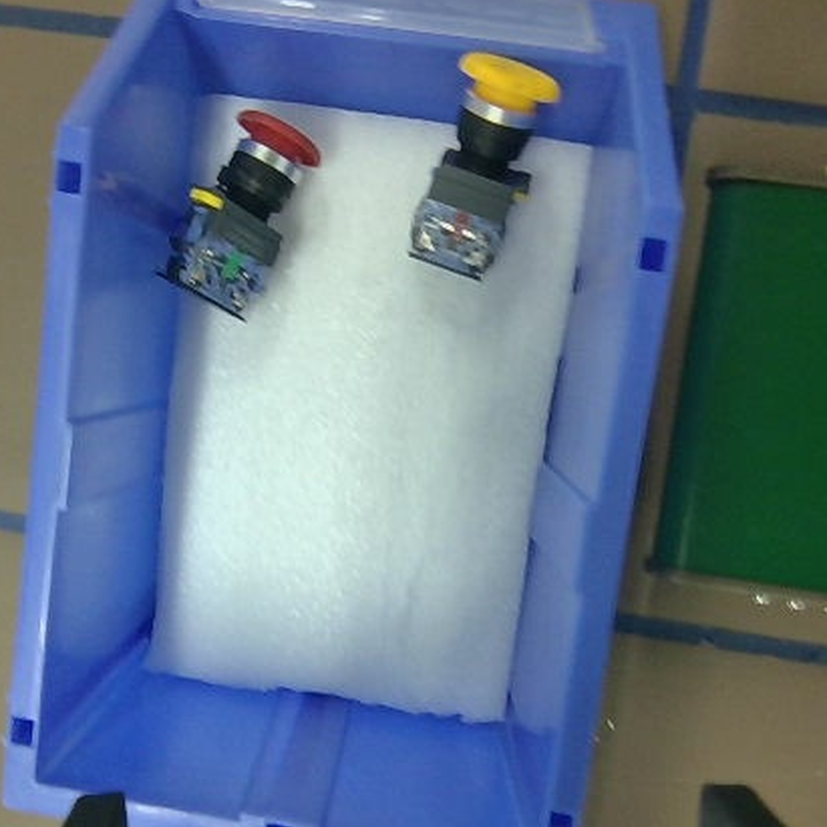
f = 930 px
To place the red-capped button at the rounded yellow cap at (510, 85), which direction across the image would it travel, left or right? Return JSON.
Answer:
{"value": "right"}
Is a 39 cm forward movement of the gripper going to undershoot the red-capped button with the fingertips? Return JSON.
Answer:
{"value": false}
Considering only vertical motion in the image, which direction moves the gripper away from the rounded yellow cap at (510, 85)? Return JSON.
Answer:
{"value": "down"}
